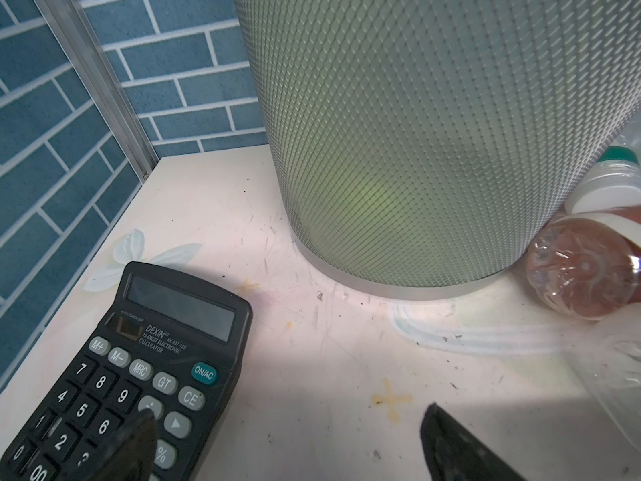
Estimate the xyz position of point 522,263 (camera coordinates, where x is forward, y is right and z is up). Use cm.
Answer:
(22.9, 15.4, -1.8)

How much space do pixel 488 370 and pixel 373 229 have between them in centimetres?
10.9

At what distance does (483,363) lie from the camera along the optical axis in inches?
7.06

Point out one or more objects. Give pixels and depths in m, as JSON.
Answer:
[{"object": "bin", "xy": [412, 145], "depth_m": 0.132}, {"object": "black calculator", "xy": [130, 375], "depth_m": 0.156}]

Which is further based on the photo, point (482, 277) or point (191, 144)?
point (191, 144)

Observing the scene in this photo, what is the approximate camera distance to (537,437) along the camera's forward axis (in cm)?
15.2

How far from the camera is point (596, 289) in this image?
16.6cm

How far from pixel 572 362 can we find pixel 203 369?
225mm

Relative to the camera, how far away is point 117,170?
1.281 feet

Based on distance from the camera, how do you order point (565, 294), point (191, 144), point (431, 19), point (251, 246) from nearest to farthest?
point (431, 19), point (565, 294), point (251, 246), point (191, 144)

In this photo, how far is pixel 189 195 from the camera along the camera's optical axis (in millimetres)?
334

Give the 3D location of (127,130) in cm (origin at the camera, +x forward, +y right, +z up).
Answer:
(39.1, -29.7, 15.7)

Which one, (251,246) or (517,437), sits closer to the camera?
(517,437)

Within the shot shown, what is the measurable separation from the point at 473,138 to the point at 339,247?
0.331ft

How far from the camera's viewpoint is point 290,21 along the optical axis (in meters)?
0.119

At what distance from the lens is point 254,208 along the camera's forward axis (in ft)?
1.001

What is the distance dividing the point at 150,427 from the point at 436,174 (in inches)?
5.98

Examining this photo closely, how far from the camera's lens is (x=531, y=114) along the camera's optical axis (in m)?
0.118
